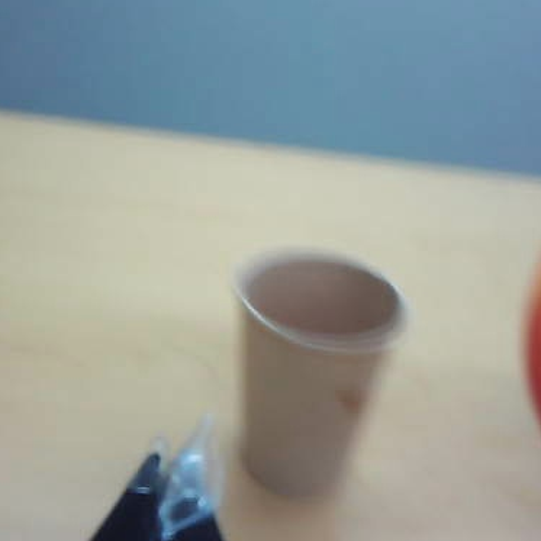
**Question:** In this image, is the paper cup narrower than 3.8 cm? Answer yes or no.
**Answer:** No.

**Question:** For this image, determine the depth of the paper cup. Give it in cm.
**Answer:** 26.1 cm.

